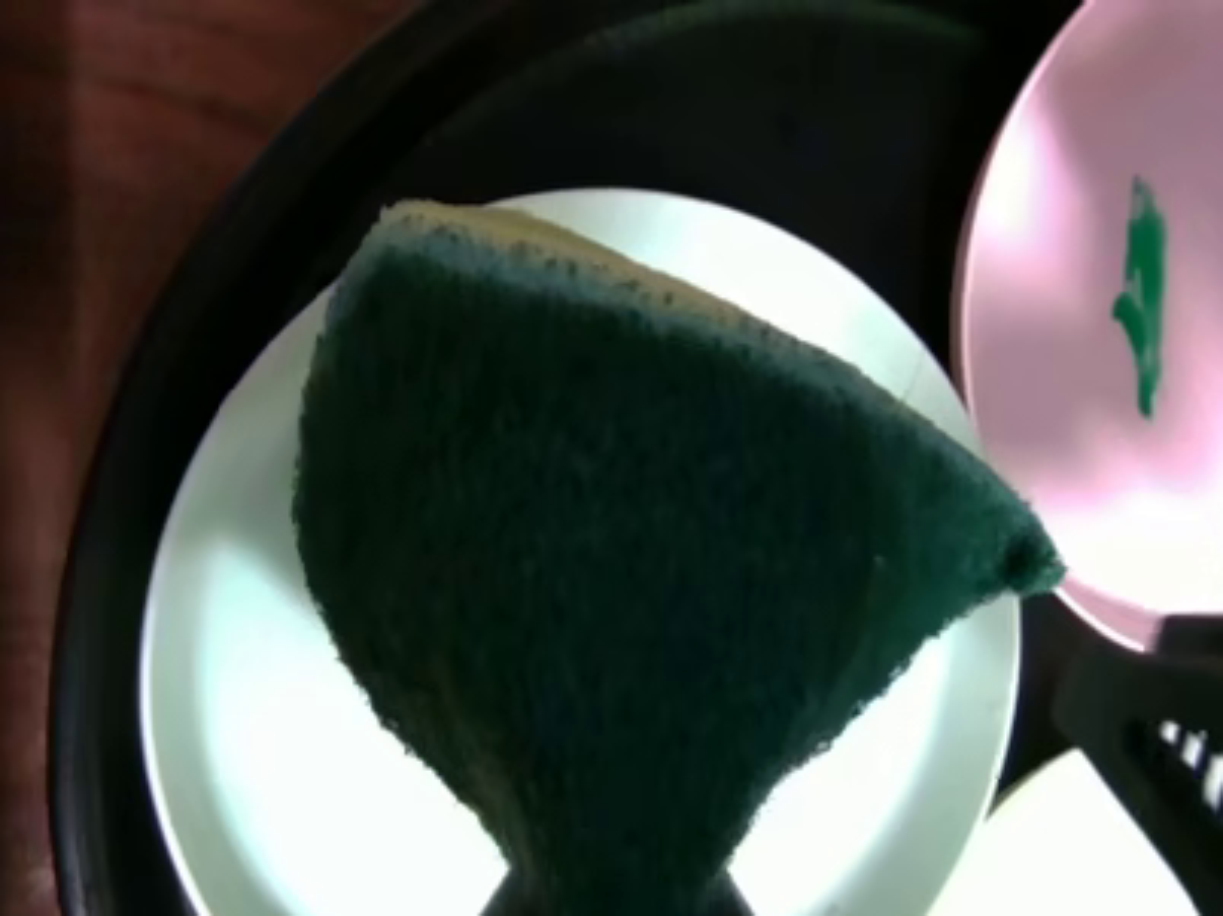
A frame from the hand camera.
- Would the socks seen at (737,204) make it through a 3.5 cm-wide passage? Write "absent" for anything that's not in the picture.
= absent
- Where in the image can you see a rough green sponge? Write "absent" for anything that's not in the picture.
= (609,549)
